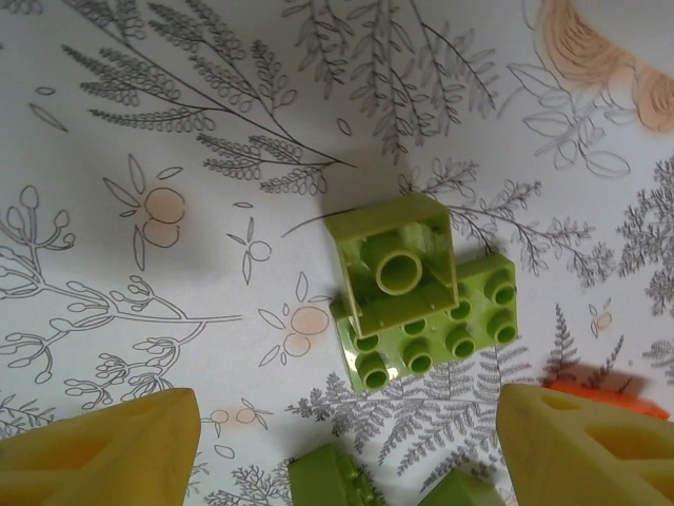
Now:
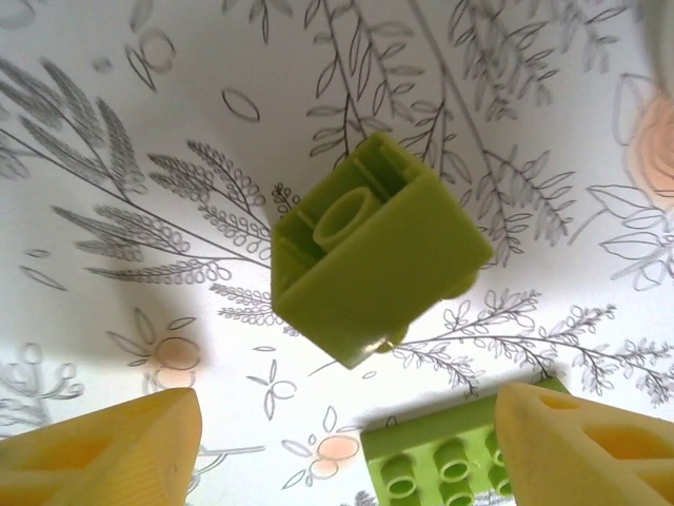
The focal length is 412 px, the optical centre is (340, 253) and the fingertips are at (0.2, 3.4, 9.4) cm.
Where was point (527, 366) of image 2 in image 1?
[472, 239]
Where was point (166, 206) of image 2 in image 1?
[162, 53]
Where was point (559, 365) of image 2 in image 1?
[500, 240]
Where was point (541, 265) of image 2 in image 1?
[476, 136]
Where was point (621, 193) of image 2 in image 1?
[534, 73]
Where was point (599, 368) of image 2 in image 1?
[534, 246]
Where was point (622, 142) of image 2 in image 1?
[530, 26]
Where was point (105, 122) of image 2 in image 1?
out of view
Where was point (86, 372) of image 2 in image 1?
[79, 222]
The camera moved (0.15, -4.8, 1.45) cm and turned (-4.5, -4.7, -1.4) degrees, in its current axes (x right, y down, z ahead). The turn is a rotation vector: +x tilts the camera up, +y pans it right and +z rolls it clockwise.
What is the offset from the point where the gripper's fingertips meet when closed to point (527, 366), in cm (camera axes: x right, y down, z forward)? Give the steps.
Same point in image 1: (472, 239)
Lens distortion: small
With the camera's turn undone = (472, 239) rotated by (4.5, 4.7, 1.4) degrees = (512, 209)
Shift in y = 209 - 366 = -157 px
Pixels from centre = 209 - 253 = -44 px
Depth = (focal length * move down - pixels from centre * move ahead) / shift = (412 * (-4.8) - (-44) * 1.45) / (-157) = (-1977.6 - (-63.8)) / (-157) = -1913.8 / (-157) = 12.2 cm
Right of the camera = (x - centre x) * depth / focal length = (527 - 340) * 12.2 / 412 = 5.5 cm
Down from the camera = (y - centre y) * depth / focal length = (366 - 253) * 12.2 / 412 = 3.3 cm
Offset = (right, down, depth) - fingertips = (5.5, 3.3, 12.2) - (0.2, 3.4, 9.4) = (5.3, -0.1, 2.8) cm
If I closed now, would that point be between the fingertips? no
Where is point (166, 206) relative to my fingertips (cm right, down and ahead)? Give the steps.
Same point in image 1: (162, 53)
Lens distortion: small
With the camera's turn undone = (162, 53) rotated by (4.5, 4.7, 1.4) degrees = (200, 15)
Shift in y = 15 - 206 = -191 px
Pixels from centre = 15 - 253 = -238 px
Depth = (focal length * move down - pixels from centre * move ahead) / shift = (412 * (-4.8) - (-238) * 1.45) / (-191) = (-1977.6 - (-345.1)) / (-191) = -1632.5 / (-191) = 8.5 cm
Right of the camera = (x - centre x) * depth / focal length = (166 - 340) * 8.5 / 412 = -3.6 cm
Down from the camera = (y - centre y) * depth / focal length = (206 - 253) * 8.5 / 412 = -1.0 cm
Offset = (right, down, depth) - fingertips = (-3.6, -1.0, 8.5) - (0.2, 3.4, 9.4) = (-3.8, -4.4, -0.9) cm
If I closed now, would that point be between the fingertips? no
